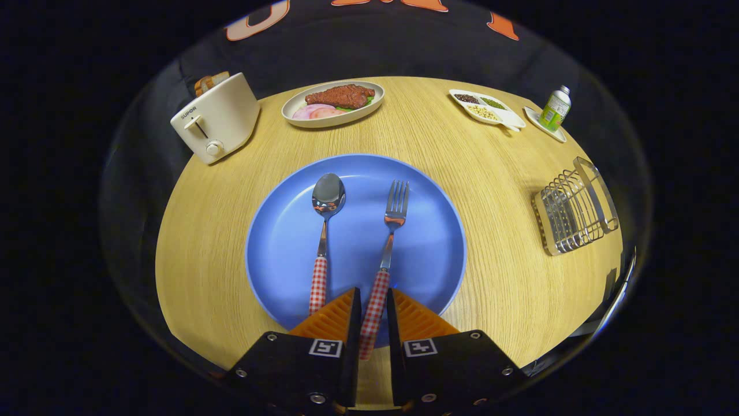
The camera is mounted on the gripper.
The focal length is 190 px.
- the point at [305, 81] vs the point at [372, 226] nearer: the point at [372, 226]
- extra camera distance the blue plate at [289, 243] compared to the point at [432, 334]: 102 mm
- straight-line distance the blue plate at [289, 243] to the point at [328, 175]: 95 mm
- 3D distance between the point at [305, 81] and the spoon at [324, 231]: 620 mm
